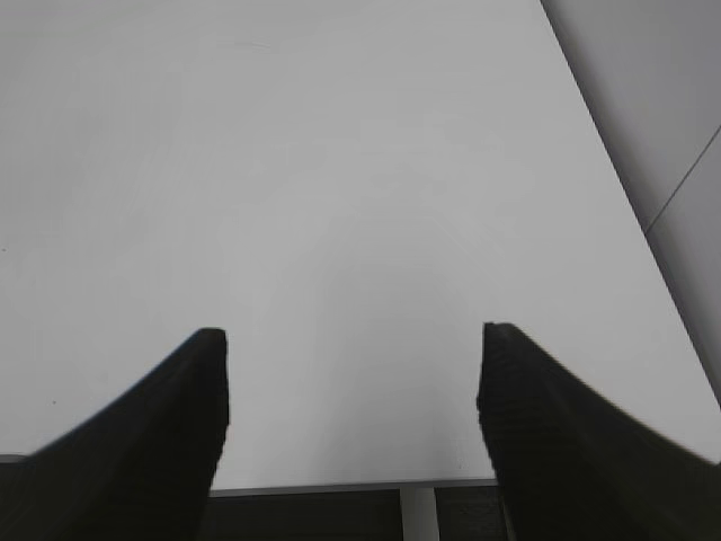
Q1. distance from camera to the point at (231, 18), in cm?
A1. About 59.7 cm from the camera.

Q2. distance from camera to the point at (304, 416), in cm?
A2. About 35.4 cm from the camera.

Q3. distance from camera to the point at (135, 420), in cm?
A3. That's 8.1 cm.

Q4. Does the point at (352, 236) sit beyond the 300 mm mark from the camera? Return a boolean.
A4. true

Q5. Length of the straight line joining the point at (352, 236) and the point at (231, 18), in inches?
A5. About 12.4 in apart.

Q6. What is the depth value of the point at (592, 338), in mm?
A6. Approximately 390 mm.

